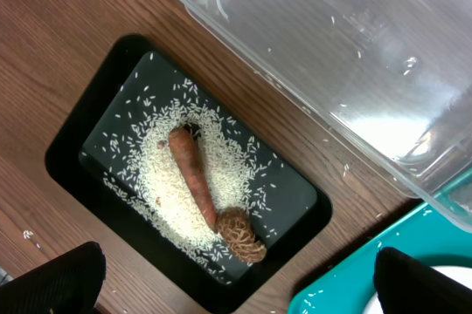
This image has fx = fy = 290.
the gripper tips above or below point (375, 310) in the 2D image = above
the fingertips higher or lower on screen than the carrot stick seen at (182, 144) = lower
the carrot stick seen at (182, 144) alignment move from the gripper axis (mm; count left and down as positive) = 60, 45
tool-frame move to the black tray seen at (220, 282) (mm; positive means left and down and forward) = 24, 217, 174
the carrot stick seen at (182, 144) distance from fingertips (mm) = 215
